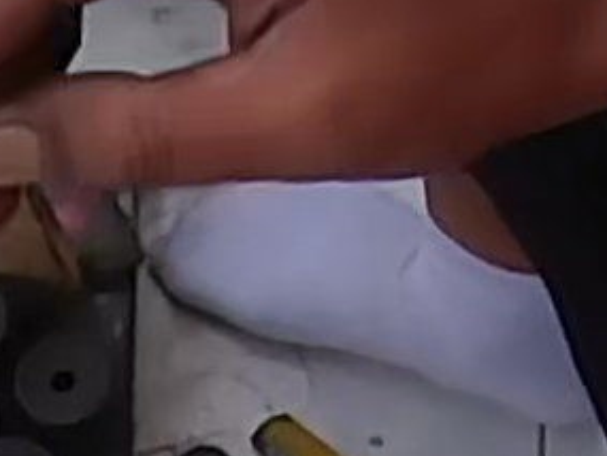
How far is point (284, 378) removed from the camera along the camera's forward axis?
0.870m

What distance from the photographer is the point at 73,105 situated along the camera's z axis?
300mm

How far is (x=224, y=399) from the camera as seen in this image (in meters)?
0.870

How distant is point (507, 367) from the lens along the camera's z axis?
79.6cm

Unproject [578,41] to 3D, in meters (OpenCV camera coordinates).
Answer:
(0.059, -0.040, 0.334)

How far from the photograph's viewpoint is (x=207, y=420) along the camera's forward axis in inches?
34.20

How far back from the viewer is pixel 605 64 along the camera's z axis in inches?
13.43

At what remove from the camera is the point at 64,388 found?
0.765 metres

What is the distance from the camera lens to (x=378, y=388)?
2.848 ft

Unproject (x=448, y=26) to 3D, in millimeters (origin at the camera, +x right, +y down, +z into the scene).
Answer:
(29, -40, 311)

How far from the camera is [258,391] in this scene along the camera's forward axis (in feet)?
2.854

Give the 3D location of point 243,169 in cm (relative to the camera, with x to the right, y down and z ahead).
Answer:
(-1.1, -1.1, 30.9)
